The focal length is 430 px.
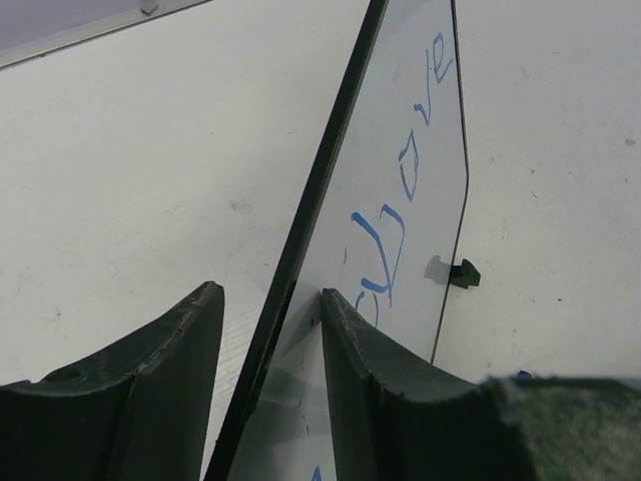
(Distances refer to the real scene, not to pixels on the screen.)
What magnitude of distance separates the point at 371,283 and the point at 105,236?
0.304 metres

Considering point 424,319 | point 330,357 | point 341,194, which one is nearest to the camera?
point 330,357

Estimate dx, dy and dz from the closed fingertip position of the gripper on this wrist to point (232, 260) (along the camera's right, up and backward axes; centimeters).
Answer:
(-6.8, 0.0, -26.6)

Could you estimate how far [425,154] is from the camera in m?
0.277

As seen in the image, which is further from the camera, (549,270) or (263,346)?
(549,270)

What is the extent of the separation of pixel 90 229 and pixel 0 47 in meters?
0.267

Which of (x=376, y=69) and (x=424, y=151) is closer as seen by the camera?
(x=376, y=69)

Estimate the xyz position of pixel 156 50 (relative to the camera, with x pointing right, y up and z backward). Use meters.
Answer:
(-0.189, 0.219, -0.486)

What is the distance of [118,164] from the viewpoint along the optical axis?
0.431 metres

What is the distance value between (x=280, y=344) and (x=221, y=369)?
0.276 m

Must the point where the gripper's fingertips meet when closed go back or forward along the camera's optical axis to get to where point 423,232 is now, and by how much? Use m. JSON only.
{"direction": "forward", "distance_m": 0.154}

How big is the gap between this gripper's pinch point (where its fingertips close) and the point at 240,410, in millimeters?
44

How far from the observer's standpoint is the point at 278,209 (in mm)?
439

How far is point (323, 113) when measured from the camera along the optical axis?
0.485 meters

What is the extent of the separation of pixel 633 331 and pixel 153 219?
484 millimetres

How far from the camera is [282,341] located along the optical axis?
0.129 metres

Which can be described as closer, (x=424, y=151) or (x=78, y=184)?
(x=424, y=151)

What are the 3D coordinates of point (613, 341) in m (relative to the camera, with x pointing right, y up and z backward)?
(0.283, -0.098, -0.439)

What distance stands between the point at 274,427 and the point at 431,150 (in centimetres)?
21.5

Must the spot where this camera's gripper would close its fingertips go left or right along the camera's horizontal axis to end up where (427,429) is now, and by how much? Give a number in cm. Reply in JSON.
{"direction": "right", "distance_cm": 2.8}

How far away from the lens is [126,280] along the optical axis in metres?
0.393

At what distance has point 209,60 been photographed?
49.0cm

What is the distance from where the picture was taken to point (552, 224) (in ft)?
1.555

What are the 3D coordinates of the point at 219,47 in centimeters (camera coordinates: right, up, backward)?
(-11.8, 22.5, -49.8)

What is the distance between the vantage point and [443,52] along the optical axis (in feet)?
0.925

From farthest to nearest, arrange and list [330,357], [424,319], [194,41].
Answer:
[194,41], [424,319], [330,357]

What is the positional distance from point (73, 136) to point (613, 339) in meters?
0.581
